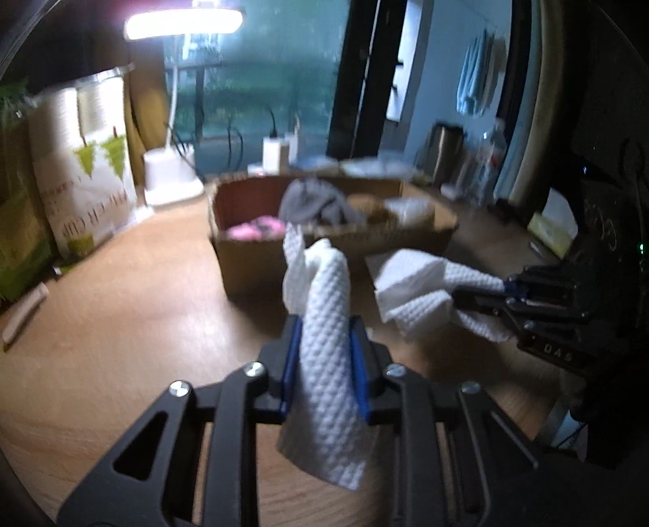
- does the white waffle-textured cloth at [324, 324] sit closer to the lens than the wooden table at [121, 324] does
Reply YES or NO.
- YES
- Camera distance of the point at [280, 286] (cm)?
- I'd estimate 22.8 cm.
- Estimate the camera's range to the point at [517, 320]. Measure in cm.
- About 11.7 cm from the camera.
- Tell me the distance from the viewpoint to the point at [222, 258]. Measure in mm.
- 183 mm or so.
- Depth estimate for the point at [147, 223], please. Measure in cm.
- 28.1 cm from the camera.
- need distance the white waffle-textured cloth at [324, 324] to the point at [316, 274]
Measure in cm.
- ~2.7 cm
